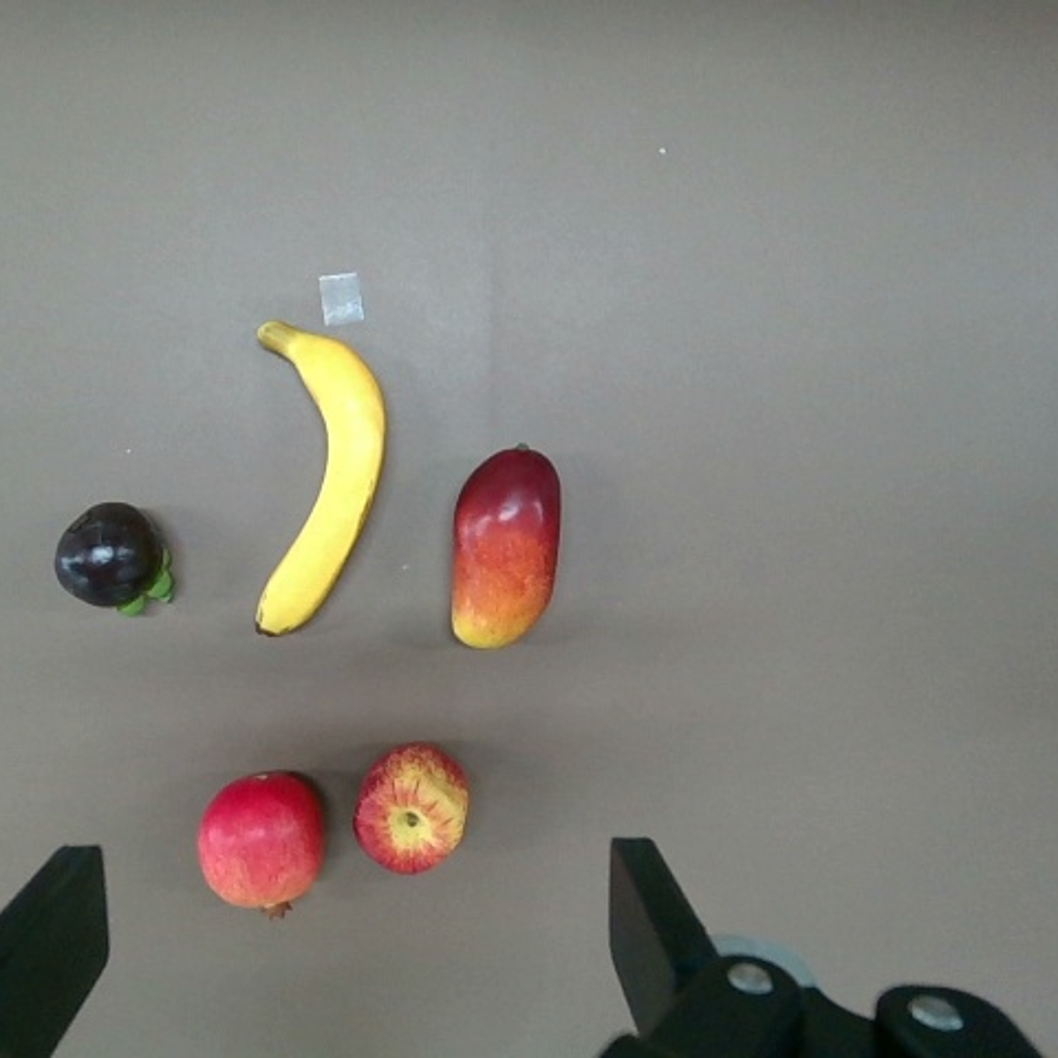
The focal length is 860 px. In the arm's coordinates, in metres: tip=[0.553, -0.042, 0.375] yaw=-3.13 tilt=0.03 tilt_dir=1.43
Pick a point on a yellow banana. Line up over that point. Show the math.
Yellow banana: pixel (338, 380)
Spot straight below the gripper: (403, 567)
Gap right in the image ≈ -0.035 m
Gap up in the image ≈ 0.116 m
Image right, in the arm's axes = (cos(yaw), sin(yaw)) = (cos(-3.13), sin(-3.13)) = (-1.000, -0.012)
Image up, in the arm's axes = (-sin(yaw), cos(yaw)) = (0.012, -1.000)
Move = gap right · image right + gap up · image up = -0.035 · (-1.000, -0.012) + 0.116 · (0.012, -1.000) = (0.036, -0.116) m
Target = tip + move = (0.553, -0.042) + (0.036, -0.116) = (0.589, -0.158) m
Distance to move = √(0.036² + (-0.116)²) = 0.121 m
Lined up before moving (within 0.02 m)? 0.121 ≥ 0.02, so no
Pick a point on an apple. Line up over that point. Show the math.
Apple: pixel (413, 805)
Spot straight below the gripper: (403, 567)
Gap right in the image ≈ 0.003 m
Gap up in the image ≈ -0.132 m
Image right, in the arm's axes = (cos(yaw), sin(yaw)) = (cos(-3.13), sin(-3.13)) = (-1.000, -0.012)
Image up, in the arm's axes = (-sin(yaw), cos(yaw)) = (0.012, -1.000)
Move = gap right · image right + gap up · image up = 0.003 · (-1.000, -0.012) + (-0.132) · (0.012, -1.000) = (-0.005, 0.132) m
Target = tip + move = (0.553, -0.042) + (-0.005, 0.132) = (0.548, 0.090) m
Distance to move = √((-0.005)² + 0.132²) = 0.132 m
Lined up before moving (within 0.02 m)? 0.132 ≥ 0.02, so no
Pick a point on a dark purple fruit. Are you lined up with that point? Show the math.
Dark purple fruit: pixel (113, 560)
Spot straight below the gripper: (403, 567)
Gap right in the image ≈ -0.166 m
Gap up in the image ≈ 0.015 m
Image right, in the arm's axes = (cos(yaw), sin(yaw)) = (cos(-3.13), sin(-3.13)) = (-1.000, -0.012)
Image up, in the arm's axes = (-sin(yaw), cos(yaw)) = (0.012, -1.000)
Move = gap right · image right + gap up · image up = -0.166 · (-1.000, -0.012) + 0.015 · (0.012, -1.000) = (0.166, -0.013) m
Target = tip + move = (0.553, -0.042) + (0.166, -0.013) = (0.719, -0.055) m
Distance to move = √(0.166² + (-0.013)²) = 0.167 m
Lined up (within 0.02 m)? 0.167 ≥ 0.02, so no
